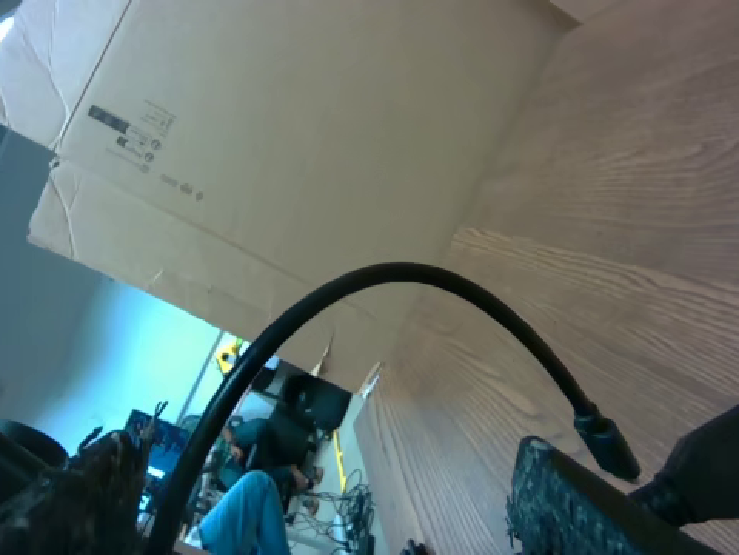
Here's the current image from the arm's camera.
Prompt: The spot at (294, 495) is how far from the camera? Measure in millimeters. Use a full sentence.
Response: The spot at (294, 495) lies at roughly 3444mm from the camera.

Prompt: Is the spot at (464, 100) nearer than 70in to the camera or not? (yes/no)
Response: yes

